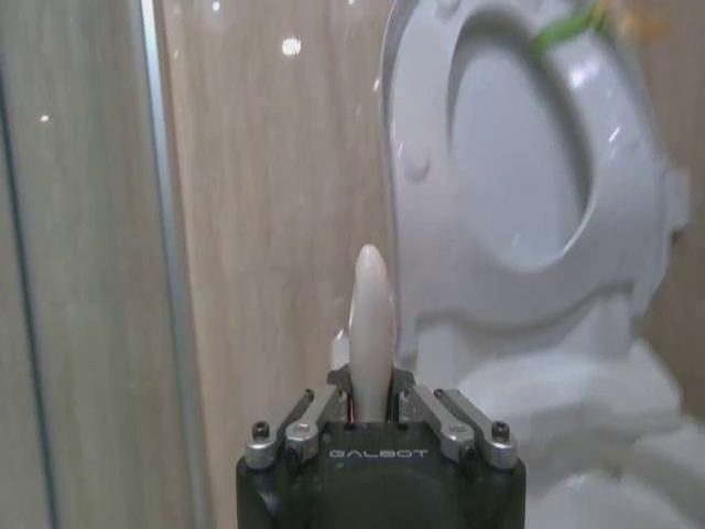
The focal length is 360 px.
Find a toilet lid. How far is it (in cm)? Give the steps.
Position in the image: (527, 175)
Edge pixels: (388, 179), (663, 160)
Size in pixels = √((663 − 388)² + (179 − 160)²) = 276 px
True size ≈ 38.1 cm
Depth = focal length × true size / size in pixels = 360 × 38.1 / 276 = 49.7 cm
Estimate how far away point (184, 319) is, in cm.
79.4
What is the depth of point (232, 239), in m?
0.808
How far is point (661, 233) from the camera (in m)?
0.485
